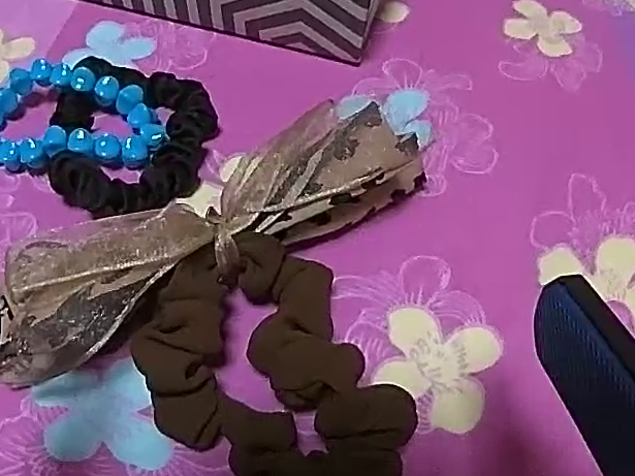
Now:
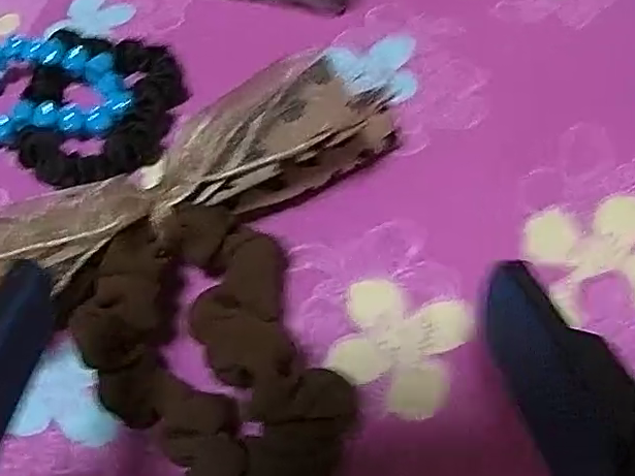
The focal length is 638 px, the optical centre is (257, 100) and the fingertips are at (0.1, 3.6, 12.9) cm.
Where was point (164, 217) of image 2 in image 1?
[225, 245]
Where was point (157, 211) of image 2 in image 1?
[220, 238]
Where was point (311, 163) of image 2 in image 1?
[357, 199]
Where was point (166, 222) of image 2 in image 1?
[228, 250]
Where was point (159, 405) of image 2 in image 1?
[223, 425]
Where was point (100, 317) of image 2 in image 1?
[162, 341]
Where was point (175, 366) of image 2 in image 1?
[228, 388]
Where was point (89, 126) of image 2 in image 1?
[125, 154]
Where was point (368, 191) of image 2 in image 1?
[398, 227]
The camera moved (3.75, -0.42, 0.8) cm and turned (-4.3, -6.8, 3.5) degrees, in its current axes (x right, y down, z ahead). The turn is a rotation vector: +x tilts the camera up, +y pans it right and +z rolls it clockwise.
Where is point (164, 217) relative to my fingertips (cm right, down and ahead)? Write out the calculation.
Match in image 1: (225, 245)
Lens distortion: small
With the camera's turn undone = (225, 245) rotated by (4.3, 6.8, -3.5) degrees = (308, 195)
Parallax in x = 308 − 164 = 144 px
Pixels from centre = 308 − 257 = 51 px
Depth = (focal length × move right − pixels from centre × move ahead) / parallax = (638 × 3.75 − 51 × 0.8) / 144 = (2392.5 − 40.8) / 144 = 2351.7 / 144 = 16.3 cm
Right of the camera = (x − centre x) × depth / focal length = (164 − 257) × 16.3 / 638 = -2.4 cm
Down from the camera = (y − centre y) × depth / focal length = (217 − 100) × 16.3 / 638 = 3.0 cm
Offset = (right, down, depth) − fingertips = (-2.4, 3.0, 16.3) − (0.1, 3.6, 12.9) = (-2.5, -0.6, 3.4) cm
Between the fingers? no
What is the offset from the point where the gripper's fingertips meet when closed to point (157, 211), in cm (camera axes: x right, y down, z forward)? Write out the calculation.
Match in image 1: (220, 238)
Lens distortion: small
With the camera's turn undone = (220, 238) rotated by (4.3, 6.8, -3.5) degrees = (303, 188)
Parallax in x = 303 − 157 = 146 px
Pixels from centre = 303 − 257 = 46 px
Depth = (focal length × move right − pixels from centre × move ahead) / parallax = (638 × 3.75 − 46 × 0.8) / 146 = (2392.5 − 36.8) / 146 = 2355.7 / 146 = 16.1 cm
Right of the camera = (x − centre x) × depth / focal length = (157 − 257) × 16.1 / 638 = -2.5 cm
Down from the camera = (y − centre y) × depth / focal length = (211 − 100) × 16.1 / 638 = 2.8 cm
Offset = (right, down, depth) − fingertips = (-2.5, 2.8, 16.1) − (0.1, 3.6, 12.9) = (-2.6, -0.8, 3.2) cm
Between the fingers? no
